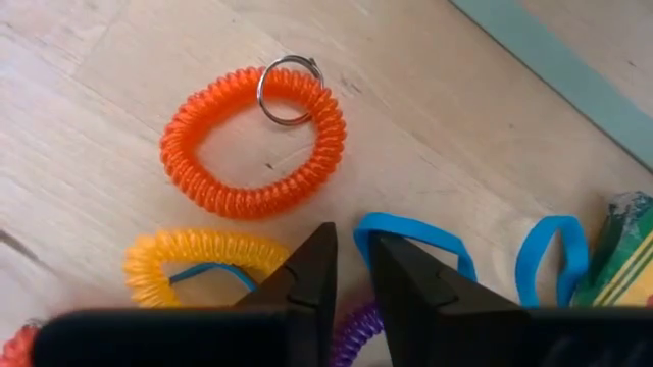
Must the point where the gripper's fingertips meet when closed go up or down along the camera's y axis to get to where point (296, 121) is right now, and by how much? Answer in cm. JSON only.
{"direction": "up", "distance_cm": 3.8}

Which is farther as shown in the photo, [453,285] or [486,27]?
[486,27]

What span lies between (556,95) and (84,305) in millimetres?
173

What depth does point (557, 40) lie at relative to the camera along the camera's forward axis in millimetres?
119

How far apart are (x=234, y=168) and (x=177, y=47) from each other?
0.138 ft

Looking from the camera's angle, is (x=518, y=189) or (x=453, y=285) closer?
(x=453, y=285)

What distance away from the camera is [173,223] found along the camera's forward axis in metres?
0.103

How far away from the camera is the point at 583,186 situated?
0.120 meters

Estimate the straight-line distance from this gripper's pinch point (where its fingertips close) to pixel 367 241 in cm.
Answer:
0.4

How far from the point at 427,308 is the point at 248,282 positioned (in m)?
0.058

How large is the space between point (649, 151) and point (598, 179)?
23 millimetres

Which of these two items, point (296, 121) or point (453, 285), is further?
point (296, 121)

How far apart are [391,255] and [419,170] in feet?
0.131

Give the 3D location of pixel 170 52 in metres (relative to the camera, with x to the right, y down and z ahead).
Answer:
(-0.048, -0.041, 0.103)

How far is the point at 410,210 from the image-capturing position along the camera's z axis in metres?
0.112

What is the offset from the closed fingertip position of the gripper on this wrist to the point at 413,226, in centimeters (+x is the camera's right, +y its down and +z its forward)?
(1.9, -0.4, -0.1)

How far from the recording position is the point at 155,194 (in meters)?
0.102

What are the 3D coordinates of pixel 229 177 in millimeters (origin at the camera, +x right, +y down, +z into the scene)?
(-30, -2, 105)

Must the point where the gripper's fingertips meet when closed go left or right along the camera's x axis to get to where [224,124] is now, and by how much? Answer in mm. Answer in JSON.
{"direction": "left", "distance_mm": 42}

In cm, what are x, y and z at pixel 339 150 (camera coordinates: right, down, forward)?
(0.5, -1.0, 10.6)

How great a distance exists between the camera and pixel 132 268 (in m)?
0.097

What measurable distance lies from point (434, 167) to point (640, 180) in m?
0.081

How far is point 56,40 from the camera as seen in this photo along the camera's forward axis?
0.099 meters

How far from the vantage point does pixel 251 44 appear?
0.349 feet

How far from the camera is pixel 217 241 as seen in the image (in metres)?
0.098
